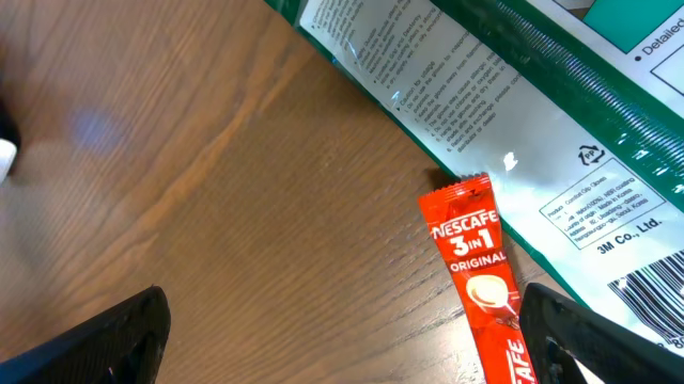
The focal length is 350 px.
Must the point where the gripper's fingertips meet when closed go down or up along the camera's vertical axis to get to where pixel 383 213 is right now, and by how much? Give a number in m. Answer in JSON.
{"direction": "up", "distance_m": 0.022}

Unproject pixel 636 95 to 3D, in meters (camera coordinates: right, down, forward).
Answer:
(0.100, -0.032, 0.115)

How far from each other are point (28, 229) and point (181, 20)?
1.049 ft

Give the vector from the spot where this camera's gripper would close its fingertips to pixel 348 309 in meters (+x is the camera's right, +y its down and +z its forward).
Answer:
(0.006, 0.037, 0.113)

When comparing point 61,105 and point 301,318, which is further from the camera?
point 61,105

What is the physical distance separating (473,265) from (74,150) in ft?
1.195

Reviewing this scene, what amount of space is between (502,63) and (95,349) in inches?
6.24

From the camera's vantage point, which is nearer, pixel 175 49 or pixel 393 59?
pixel 393 59

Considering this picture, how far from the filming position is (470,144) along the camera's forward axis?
0.156 m

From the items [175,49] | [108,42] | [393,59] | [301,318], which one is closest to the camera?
[393,59]

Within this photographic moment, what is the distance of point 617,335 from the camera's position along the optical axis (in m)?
0.065

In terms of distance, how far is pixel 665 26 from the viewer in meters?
0.108

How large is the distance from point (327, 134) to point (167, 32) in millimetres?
156

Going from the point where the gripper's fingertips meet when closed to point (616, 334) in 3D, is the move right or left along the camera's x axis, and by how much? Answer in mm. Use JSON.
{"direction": "right", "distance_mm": 53}

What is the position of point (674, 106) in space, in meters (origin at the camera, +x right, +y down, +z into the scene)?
(0.107, -0.027, 0.110)

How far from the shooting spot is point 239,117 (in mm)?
231

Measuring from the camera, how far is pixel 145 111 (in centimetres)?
27.4

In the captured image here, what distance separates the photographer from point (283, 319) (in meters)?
0.232

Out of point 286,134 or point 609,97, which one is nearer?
point 609,97

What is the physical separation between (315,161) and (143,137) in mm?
162

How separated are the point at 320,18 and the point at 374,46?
38mm

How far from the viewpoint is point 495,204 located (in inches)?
6.13

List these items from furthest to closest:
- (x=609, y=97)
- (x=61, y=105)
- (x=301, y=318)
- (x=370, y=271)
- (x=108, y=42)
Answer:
(x=61, y=105), (x=108, y=42), (x=301, y=318), (x=370, y=271), (x=609, y=97)

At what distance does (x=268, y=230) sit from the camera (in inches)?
9.04

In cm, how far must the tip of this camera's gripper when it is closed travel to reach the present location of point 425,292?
10.4

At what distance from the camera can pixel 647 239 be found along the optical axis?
12.6 centimetres

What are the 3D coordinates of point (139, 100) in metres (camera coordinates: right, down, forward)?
(-0.160, -0.072, 0.276)
